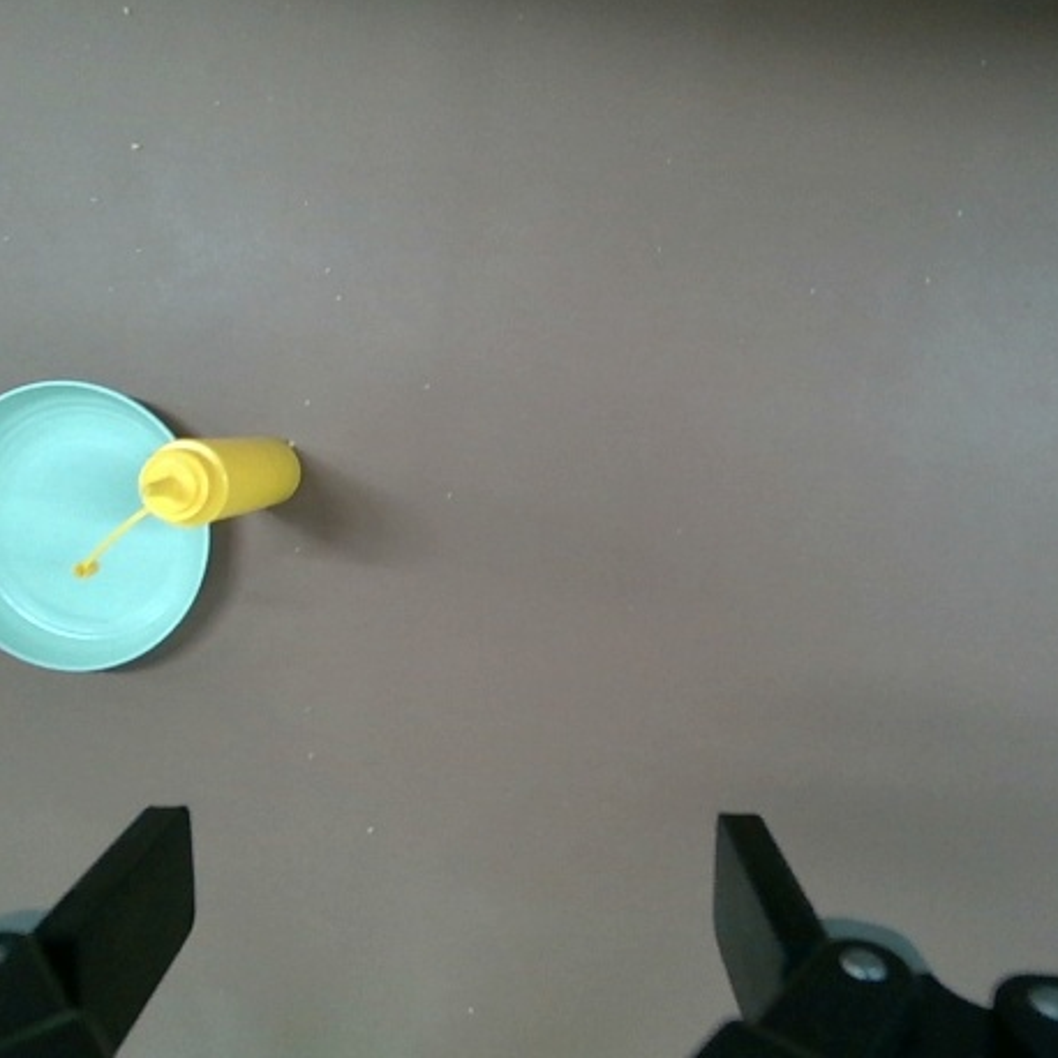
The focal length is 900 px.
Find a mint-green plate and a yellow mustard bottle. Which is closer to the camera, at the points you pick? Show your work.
Mint-green plate: at (31, 550), depth ≈ 62.6 cm
Yellow mustard bottle: at (229, 479), depth ≈ 51.2 cm
Depths: 51.2 < 62.6
Answer: yellow mustard bottle
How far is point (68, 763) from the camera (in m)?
0.644
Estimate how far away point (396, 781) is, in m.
0.628
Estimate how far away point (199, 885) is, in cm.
64.6
